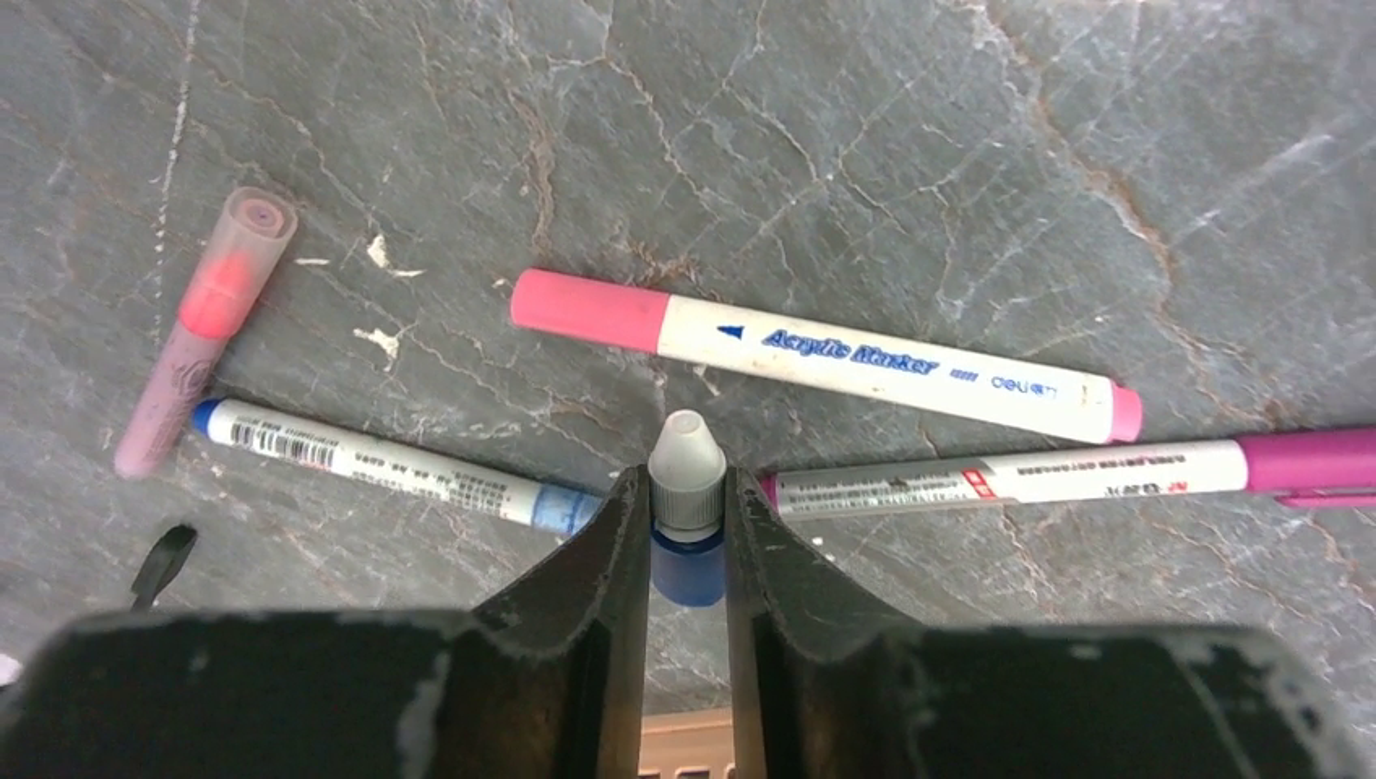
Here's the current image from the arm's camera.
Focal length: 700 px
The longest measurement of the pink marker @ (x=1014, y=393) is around 12.2 cm.
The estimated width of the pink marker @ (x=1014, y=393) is 1.1 cm.
